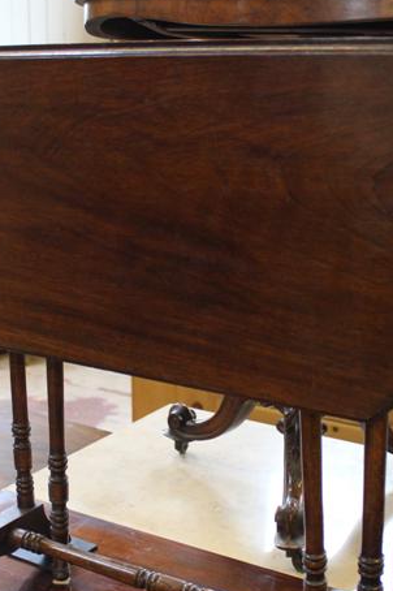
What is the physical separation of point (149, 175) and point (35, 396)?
3209 mm

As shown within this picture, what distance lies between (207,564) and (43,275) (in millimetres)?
505

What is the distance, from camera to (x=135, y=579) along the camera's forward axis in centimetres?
112

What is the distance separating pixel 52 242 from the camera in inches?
39.9

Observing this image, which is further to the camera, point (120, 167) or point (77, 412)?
point (77, 412)

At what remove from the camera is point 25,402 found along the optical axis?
130cm

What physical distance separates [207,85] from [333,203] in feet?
0.52

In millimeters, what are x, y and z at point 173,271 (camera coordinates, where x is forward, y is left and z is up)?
(924, 22, 23)

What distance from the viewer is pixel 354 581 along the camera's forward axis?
1357 mm

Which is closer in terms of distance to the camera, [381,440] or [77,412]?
[381,440]

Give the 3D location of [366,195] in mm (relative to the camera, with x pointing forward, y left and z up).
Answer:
(797, -142, 83)

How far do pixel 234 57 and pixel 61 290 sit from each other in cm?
33

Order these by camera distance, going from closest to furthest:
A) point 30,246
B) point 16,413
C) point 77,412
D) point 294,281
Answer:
point 294,281 < point 30,246 < point 16,413 < point 77,412

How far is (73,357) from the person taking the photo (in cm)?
103

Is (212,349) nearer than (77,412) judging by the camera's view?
Yes

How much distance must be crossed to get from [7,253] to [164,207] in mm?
238

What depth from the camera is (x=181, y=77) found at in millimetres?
873

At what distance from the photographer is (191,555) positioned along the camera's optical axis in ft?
4.32

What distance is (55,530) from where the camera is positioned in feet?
4.22

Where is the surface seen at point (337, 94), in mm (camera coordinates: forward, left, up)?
(791, -116, 166)

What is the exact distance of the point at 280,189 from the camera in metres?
0.84

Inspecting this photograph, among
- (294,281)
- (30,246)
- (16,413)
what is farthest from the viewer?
(16,413)

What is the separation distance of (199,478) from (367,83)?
1.05 m
